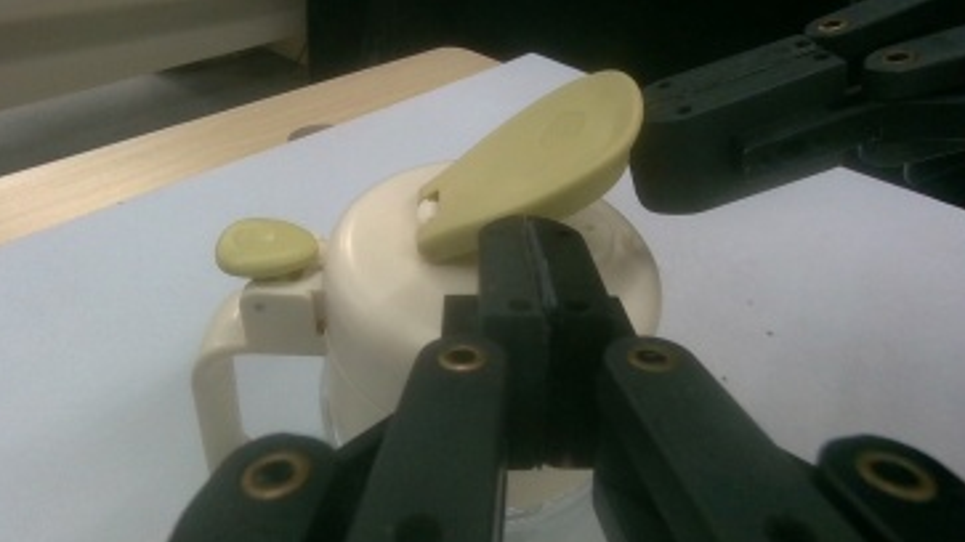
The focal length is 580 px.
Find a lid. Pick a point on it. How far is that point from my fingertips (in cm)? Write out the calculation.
Where the fingertips would meet: at (520, 264), depth ≈ 11.2 cm
Lid: at (548, 163), depth ≈ 10.1 cm
Forward = object depth − fingertip depth = 10.1 − 11.2 = -1.1 cm
Right of the fingertips ≈ 0.4 cm
Down from the fingertips ≈ -1.8 cm
Total distance = √(forward² + right² + down²) = √((-1.1)² + 0.4² + (-1.8)²) = 2.1 cm
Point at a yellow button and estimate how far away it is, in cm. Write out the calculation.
Position in the image: (267, 248)
Edge pixels: (216, 248), (317, 248)
Apparent size = 317 − 216 = 101 px
Real size ≈ 2.1 cm
Depth = focal length × real size / apparent size = 580 × 2.1 / 101 = 12.1 cm
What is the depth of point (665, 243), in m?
0.337
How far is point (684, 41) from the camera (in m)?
0.751
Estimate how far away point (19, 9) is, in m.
1.133
